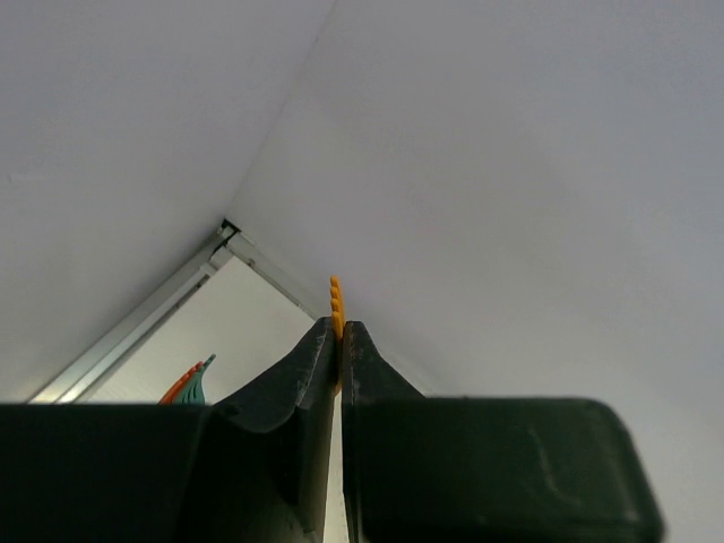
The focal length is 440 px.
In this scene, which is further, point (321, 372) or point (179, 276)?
point (179, 276)

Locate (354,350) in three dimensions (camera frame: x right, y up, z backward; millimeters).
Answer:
(-1, -18, -109)

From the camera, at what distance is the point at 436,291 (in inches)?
17.16

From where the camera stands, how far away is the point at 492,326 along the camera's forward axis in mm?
432

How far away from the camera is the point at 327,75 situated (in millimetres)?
337

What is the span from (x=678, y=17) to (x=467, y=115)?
0.123 metres

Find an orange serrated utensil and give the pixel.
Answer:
[336,296]

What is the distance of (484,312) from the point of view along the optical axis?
16.77 inches

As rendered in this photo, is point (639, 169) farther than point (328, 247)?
No

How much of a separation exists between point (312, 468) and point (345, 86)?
32.5cm

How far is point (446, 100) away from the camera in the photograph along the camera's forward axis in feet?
1.016

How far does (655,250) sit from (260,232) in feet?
1.212

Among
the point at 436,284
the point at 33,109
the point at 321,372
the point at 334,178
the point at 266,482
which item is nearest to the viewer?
the point at 266,482

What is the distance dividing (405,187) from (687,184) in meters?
0.195

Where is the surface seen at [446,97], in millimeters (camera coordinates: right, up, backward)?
(62, 126, -308)

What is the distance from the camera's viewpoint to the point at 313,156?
1.299 ft

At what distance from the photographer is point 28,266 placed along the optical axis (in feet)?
0.695

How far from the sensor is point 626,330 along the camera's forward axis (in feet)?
1.209
